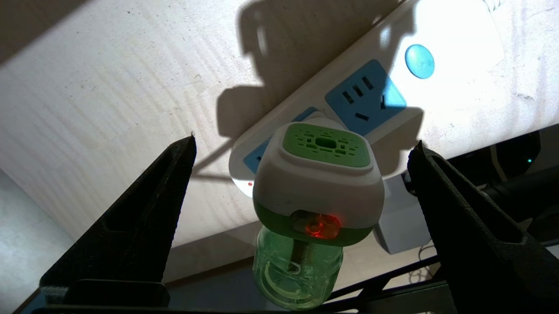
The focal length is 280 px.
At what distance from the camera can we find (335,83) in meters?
0.16

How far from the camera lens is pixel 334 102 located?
0.529 ft

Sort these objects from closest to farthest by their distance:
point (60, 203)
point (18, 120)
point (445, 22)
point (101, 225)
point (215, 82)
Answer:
point (101, 225) < point (445, 22) < point (215, 82) < point (18, 120) < point (60, 203)

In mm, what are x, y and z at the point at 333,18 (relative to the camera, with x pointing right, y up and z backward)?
(32, 85, -170)

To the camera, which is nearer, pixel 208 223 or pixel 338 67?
pixel 338 67

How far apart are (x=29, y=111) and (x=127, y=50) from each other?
103mm

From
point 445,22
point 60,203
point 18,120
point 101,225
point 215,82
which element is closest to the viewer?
point 101,225

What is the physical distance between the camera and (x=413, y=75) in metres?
0.15

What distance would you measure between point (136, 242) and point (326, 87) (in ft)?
0.41

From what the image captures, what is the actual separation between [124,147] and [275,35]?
0.15 meters

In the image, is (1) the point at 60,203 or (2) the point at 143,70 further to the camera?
(1) the point at 60,203

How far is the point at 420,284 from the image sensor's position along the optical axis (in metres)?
0.34

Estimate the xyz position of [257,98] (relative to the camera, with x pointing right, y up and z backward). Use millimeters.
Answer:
(-15, 43, -198)

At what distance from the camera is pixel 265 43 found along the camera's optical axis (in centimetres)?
18.1

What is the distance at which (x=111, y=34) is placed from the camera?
187 mm

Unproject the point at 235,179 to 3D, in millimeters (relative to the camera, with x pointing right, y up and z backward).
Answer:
(-30, -14, -195)

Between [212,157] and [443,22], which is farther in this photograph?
[212,157]

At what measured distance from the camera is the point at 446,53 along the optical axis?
144 mm

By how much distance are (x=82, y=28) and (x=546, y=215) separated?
0.50m

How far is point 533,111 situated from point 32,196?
0.41 m

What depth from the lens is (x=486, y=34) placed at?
139 millimetres

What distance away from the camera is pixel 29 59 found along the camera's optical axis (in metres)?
0.20

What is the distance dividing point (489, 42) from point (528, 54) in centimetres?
4.8
